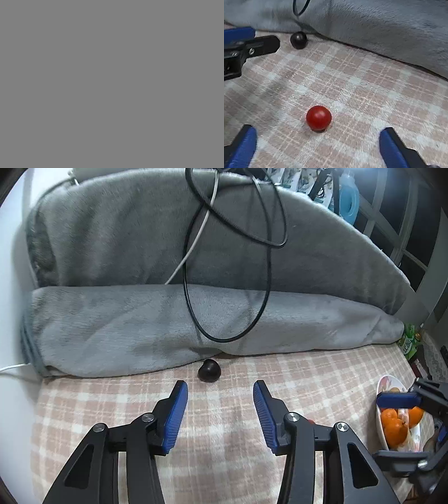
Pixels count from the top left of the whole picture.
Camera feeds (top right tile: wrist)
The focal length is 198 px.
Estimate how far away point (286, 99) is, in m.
0.228
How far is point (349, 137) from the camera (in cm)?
18.9
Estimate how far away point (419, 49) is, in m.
0.198
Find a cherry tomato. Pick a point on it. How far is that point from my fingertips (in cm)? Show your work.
Where the fingertips would meet: at (318, 131), depth: about 12.9 cm
Cherry tomato: at (318, 117), depth: about 18.8 cm
Forward = object depth - fingertip depth = 18.8 - 12.9 = 5.9 cm
Right of the fingertips: about 0.1 cm
Down from the fingertips: about 0.3 cm
Straight-line distance = sqrt(forward^2 + right^2 + down^2) = sqrt(5.9^2 + 0.1^2 + 0.3^2) = 5.9 cm
